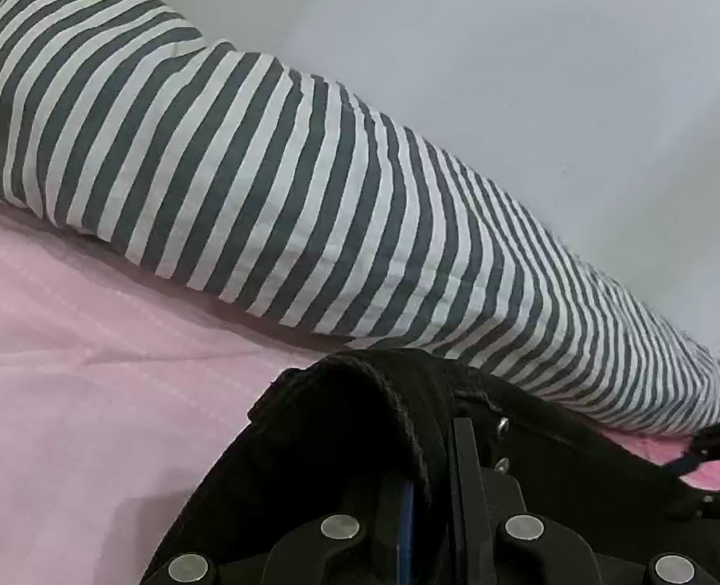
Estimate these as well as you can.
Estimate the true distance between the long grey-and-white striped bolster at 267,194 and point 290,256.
32 mm
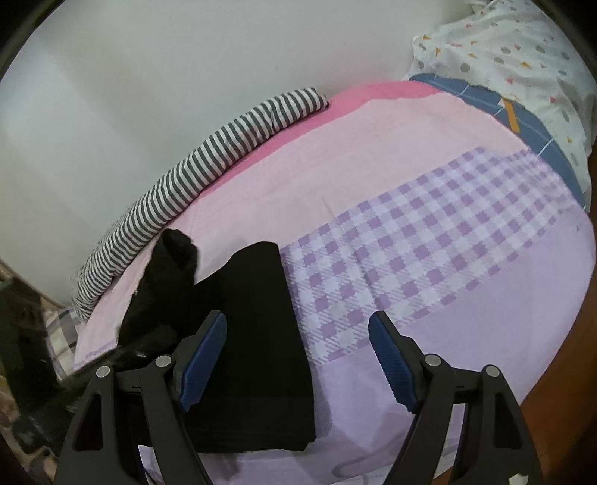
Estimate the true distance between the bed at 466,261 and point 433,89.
481 mm
